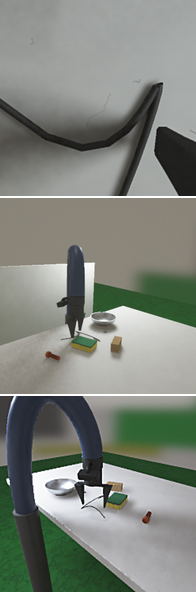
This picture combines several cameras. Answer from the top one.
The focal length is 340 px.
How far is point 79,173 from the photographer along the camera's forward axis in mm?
174

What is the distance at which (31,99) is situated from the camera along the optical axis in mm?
158

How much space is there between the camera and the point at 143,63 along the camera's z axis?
161 mm

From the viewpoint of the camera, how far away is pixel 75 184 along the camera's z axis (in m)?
0.175

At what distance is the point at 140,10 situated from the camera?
0.153 m

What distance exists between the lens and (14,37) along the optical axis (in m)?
0.148

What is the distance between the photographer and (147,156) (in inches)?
6.92

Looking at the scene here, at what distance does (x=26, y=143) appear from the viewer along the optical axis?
6.48 inches
